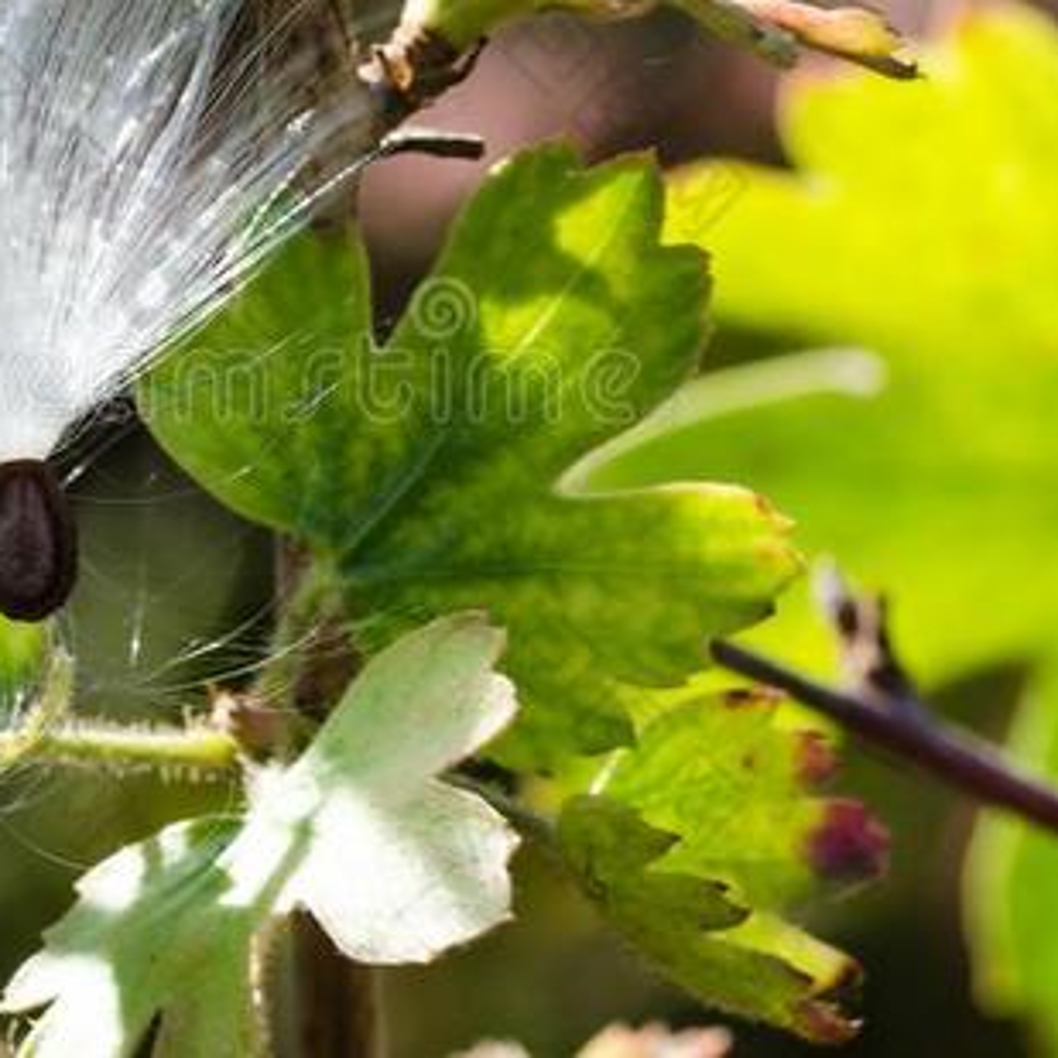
**Question:** Could you estimate how far the green leaf at pixel (484, 443) is from the camera? Round it.
**Answer:** Somewhere near 21 centimeters.

**Question:** Could you estimate how far the dark brown seed is from the camera? Round it.
**Answer:** Somewhere near 19 centimeters.

**Question:** Could you estimate how far the silky seed plume is from the camera? Round it.
**Answer:** Somewhere near 21 centimeters.

**Question:** Could you estimate how far the surface at (172, 73) is from the camera? Round it.
**Answer:** Somewhere near 21 centimeters.

